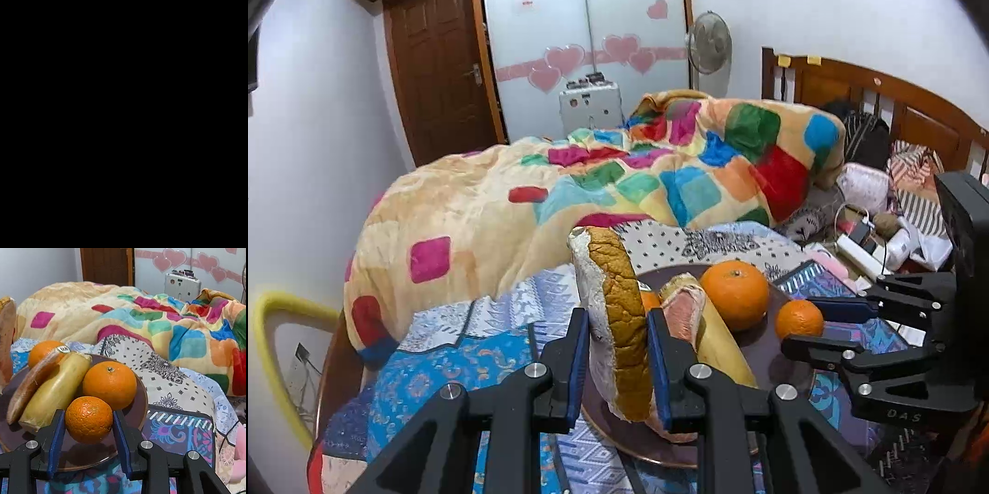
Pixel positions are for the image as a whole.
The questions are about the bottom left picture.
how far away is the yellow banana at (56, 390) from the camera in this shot 149 millimetres
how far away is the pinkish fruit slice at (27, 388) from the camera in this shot 147 millimetres
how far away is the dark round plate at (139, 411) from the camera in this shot 172 millimetres
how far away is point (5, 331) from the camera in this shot 128 millimetres
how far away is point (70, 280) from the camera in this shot 2198 millimetres
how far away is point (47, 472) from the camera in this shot 57 millimetres
